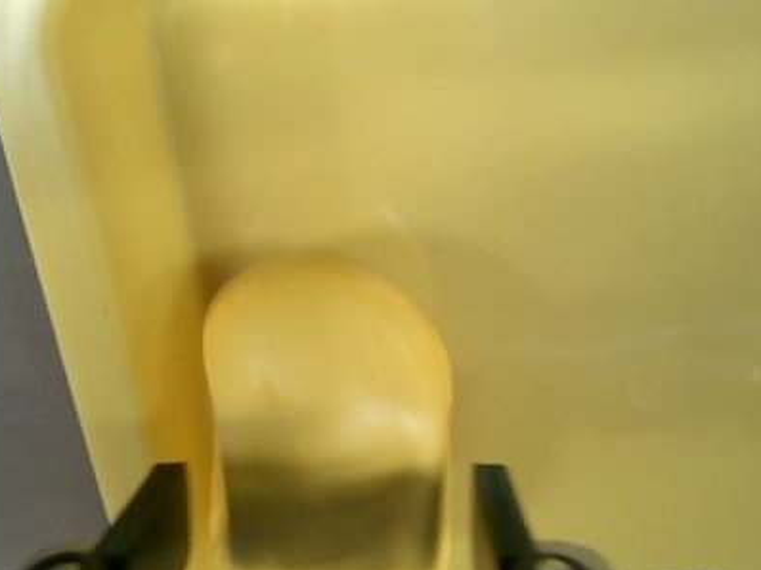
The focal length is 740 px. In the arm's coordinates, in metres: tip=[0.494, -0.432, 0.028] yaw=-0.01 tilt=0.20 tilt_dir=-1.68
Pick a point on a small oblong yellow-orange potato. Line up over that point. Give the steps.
Small oblong yellow-orange potato: at (327, 416)
Going straight down, the gripper lands at: (330, 531)
Gap right in the image ≈ 0.001 m
Gap up in the image ≈ 0.033 m
Image right, in the arm's axes = (cos(yaw), sin(yaw)) = (cos(-0.01), sin(-0.01)) = (1.000, -0.010)
Image up, in the arm's axes = (-sin(yaw), cos(yaw)) = (0.010, 1.000)
Move = gap right × image right + gap up × image up = 0.001 × (1.000, -0.010) + 0.033 × (0.010, 1.000) = (0.001, 0.033) m
Target = tip + move = (0.494, -0.432) + (0.001, 0.033) = (0.495, -0.399) m
Length of the move = √(0.001² + 0.033²) = 0.033 m
Lined up to begin with (within 0.02 m)? 0.033 ≥ 0.02, so no
